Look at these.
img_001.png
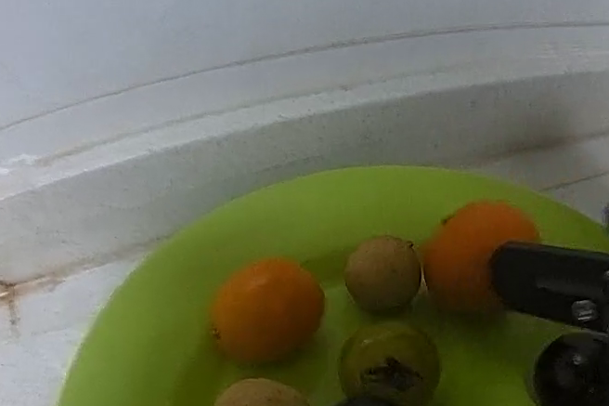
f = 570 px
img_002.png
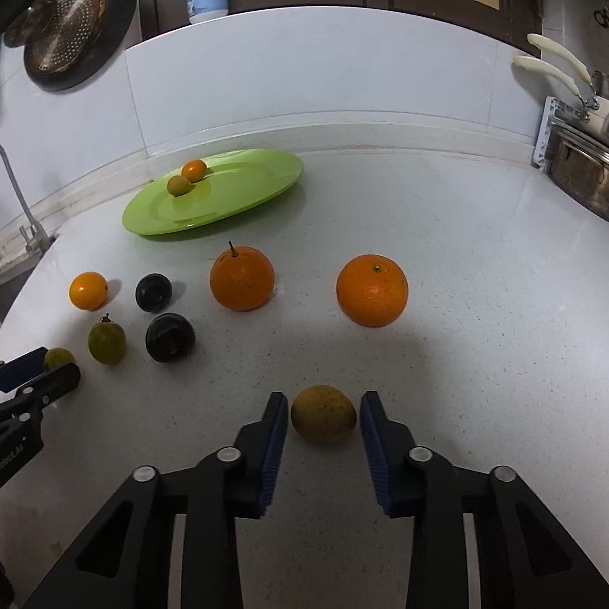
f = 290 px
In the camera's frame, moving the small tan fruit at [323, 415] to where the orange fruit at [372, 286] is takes 3 centimetres to the right, 6 centimetres up and 4 centimetres forward.
